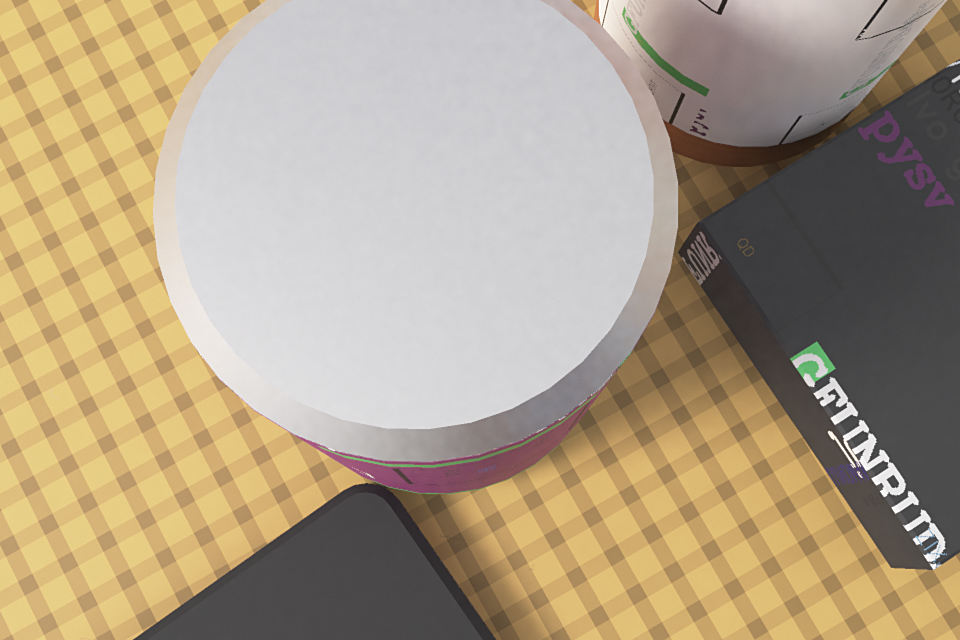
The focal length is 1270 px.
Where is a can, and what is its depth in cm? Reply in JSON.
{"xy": [417, 227], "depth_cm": 17.4}
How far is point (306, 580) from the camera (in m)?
0.261
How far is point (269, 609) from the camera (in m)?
0.260
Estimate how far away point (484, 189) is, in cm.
17.5
